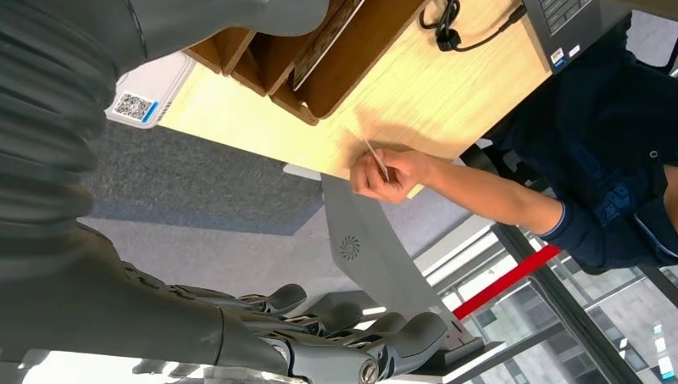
**Question:** I'm trying to figure out if the card located at 376,158 or pixel 273,249 is closer to the camera. Which?
**Answer:** The card located at 376,158.

**Question:** Assess if pixel 211,102 is at a larger distance from the camera than pixel 358,142.
**Answer:** No.

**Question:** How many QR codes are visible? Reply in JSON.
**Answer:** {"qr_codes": 1}

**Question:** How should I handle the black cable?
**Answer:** Grip the plug, avoid yanking it.

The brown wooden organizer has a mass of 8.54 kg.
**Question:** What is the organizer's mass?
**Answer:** The organizer's mass is 8.54 kg.

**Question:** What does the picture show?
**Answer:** A dark robot hand is beside a light wooden desk where a person in a dark shirt holds a thin, flat item near a brown wooden organizer.

